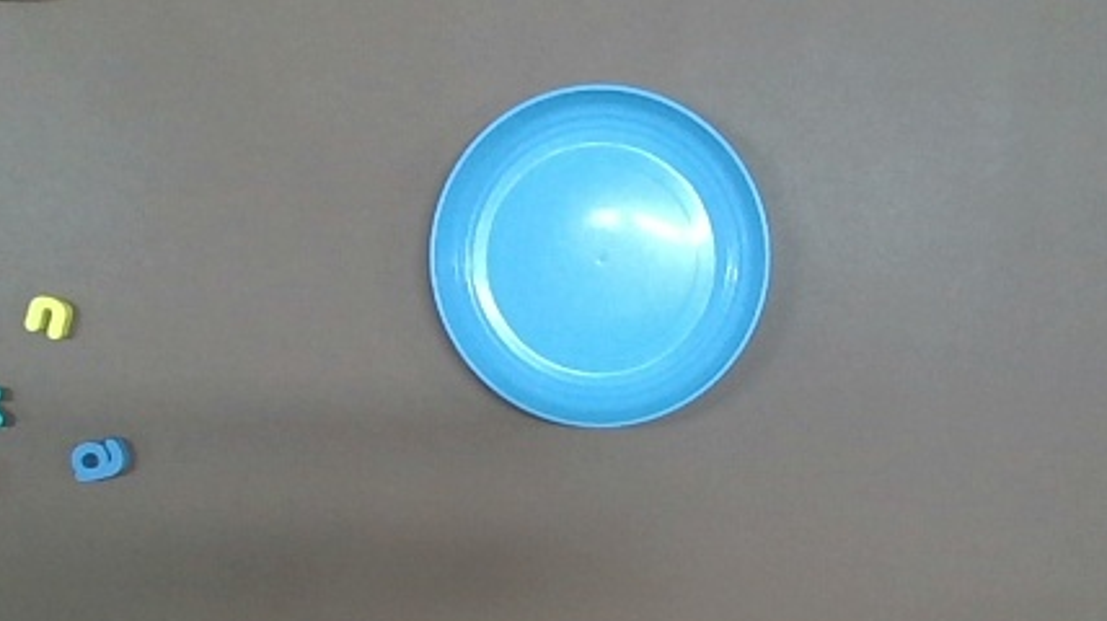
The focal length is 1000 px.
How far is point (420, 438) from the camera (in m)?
0.621
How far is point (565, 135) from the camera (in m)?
0.590
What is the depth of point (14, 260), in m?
0.613
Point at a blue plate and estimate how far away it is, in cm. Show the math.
Location: (603, 254)
Opposite edges: (430, 256), (769, 256)
Size in pixels = 769 - 430 = 339 px
Physical size ~ 19.7 cm
Distance = focal length * physical size / size in pixels = 1000 * 19.7 / 339 = 58.1 cm
